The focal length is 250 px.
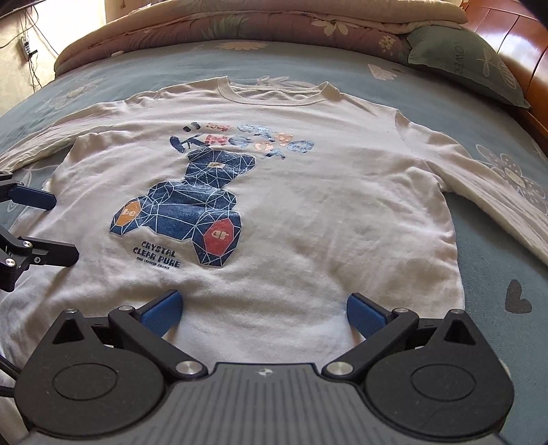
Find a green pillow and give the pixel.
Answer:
(459,65)

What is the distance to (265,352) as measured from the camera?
126mm

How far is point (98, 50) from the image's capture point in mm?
741

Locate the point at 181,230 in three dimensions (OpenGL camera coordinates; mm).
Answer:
(-59, 4, -172)

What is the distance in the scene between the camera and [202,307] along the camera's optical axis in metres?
0.141

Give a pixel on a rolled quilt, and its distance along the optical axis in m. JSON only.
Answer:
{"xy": [239, 24], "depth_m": 0.635}

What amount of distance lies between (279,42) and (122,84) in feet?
1.627

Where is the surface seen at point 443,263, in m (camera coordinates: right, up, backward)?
(0.129, -0.020, -0.152)

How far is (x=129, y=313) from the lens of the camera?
3.52 inches

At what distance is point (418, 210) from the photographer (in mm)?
186

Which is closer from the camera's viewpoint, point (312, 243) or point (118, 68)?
point (312, 243)

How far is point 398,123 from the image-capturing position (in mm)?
281

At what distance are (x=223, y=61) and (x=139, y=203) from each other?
457 millimetres

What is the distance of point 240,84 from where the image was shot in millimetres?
356

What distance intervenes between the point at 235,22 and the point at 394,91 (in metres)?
0.620

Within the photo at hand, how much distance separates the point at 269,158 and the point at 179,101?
0.680ft

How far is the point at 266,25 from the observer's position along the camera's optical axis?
621mm

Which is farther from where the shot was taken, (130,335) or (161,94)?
(161,94)

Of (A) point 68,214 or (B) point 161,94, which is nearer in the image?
(A) point 68,214
